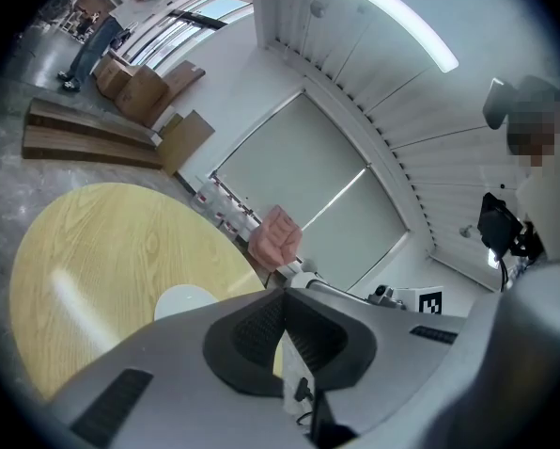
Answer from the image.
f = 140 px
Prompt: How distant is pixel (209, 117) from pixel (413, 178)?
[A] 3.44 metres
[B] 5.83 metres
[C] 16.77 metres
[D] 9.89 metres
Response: [A]

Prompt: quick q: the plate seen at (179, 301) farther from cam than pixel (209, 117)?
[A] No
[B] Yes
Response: [A]

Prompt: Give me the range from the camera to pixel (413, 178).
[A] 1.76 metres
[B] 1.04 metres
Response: [A]

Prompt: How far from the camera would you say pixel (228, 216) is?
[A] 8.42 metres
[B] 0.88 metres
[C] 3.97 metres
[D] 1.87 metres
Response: [D]

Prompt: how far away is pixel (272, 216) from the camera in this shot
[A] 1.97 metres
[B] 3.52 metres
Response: [A]

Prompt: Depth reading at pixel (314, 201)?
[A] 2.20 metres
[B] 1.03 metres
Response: [A]

